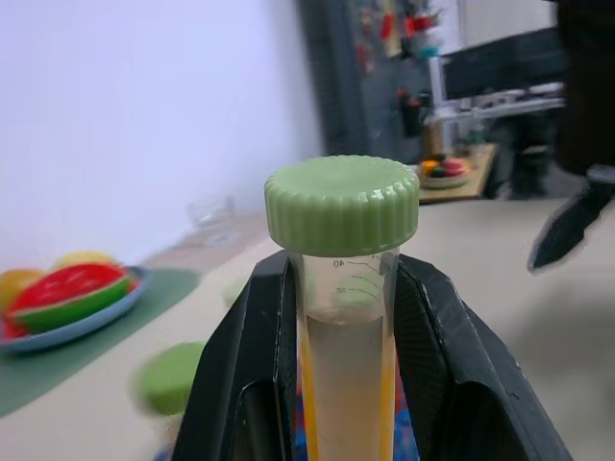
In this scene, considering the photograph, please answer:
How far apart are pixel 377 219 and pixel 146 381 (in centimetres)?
12.9

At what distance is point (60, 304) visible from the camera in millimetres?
430

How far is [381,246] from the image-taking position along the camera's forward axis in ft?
0.237

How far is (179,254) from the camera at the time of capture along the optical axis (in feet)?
2.310

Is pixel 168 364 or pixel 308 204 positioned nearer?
pixel 308 204

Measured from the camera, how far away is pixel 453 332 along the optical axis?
2.55 inches

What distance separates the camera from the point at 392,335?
0.092m

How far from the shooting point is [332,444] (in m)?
0.104

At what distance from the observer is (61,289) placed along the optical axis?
1.568 feet

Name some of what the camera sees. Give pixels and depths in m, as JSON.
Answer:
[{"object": "green cap", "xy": [342, 209], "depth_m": 0.069}]

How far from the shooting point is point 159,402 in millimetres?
152

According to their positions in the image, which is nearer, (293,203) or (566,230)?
(293,203)

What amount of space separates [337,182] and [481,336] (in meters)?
0.038

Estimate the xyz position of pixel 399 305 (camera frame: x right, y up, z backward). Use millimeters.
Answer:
(21, -17, -87)

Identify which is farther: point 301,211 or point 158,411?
point 158,411

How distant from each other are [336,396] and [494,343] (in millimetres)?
47

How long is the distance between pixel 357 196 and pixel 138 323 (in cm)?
46.5

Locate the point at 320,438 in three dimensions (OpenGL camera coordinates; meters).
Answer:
(0.004, -0.058, -0.107)
